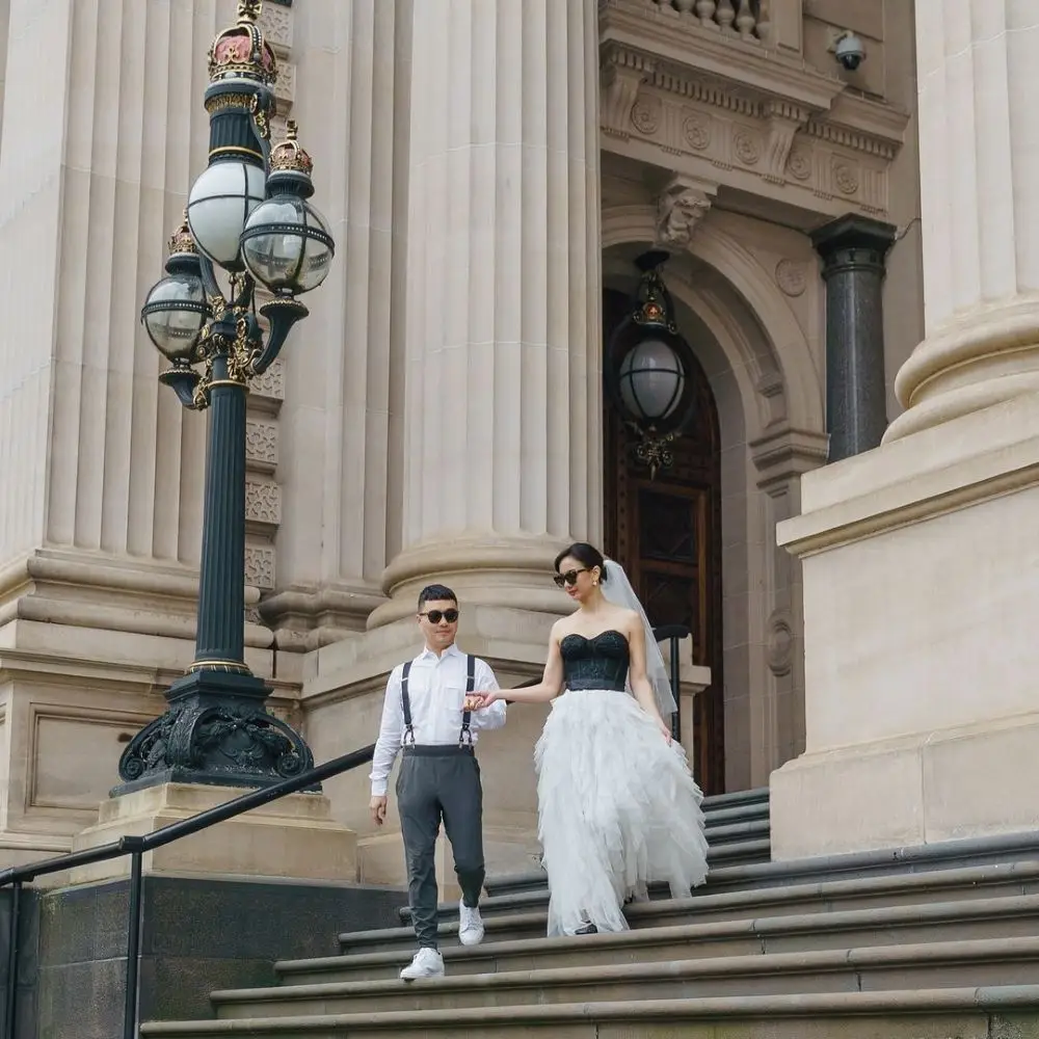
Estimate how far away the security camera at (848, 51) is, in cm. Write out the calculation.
Opposite edges: (837, 38), (861, 64)
Physical span ≈ 31.8 cm
Apparent span = √((861 − 837)² + (64 − 38)²) = 35 px
Focal length ≈ 2120 px
Distance from the camera = focal length × physical span / apparent span = 2120 × 31.8 / 35 = 1926.2 cm
